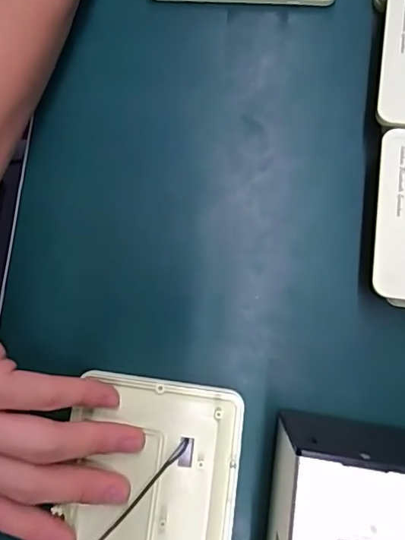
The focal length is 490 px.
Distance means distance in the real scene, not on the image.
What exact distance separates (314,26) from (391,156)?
0.119 m

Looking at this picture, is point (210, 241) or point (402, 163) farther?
point (210, 241)

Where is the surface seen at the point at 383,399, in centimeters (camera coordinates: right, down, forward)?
(10.7, 7.3, 30.6)

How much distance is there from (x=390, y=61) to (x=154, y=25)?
0.530 feet

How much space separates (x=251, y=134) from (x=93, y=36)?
12.6 cm

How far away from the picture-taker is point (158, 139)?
1.026 ft

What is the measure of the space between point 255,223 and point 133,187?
0.082 m

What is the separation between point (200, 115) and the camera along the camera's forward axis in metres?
0.318

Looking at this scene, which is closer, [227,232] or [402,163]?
[402,163]

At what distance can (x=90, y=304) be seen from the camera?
12.24 inches

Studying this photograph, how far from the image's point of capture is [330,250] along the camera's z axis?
30.6 cm

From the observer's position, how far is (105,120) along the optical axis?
307mm

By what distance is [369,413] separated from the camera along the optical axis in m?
0.306

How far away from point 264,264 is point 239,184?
54 millimetres

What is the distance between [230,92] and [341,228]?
0.118 metres

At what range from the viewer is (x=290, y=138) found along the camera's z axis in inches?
12.45

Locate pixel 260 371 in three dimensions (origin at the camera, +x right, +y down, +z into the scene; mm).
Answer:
(35, 59, 311)

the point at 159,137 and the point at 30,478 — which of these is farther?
the point at 159,137

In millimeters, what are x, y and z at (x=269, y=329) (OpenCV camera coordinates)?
(41, 34, 311)

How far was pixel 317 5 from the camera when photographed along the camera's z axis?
317mm

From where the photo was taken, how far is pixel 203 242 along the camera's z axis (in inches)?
12.25
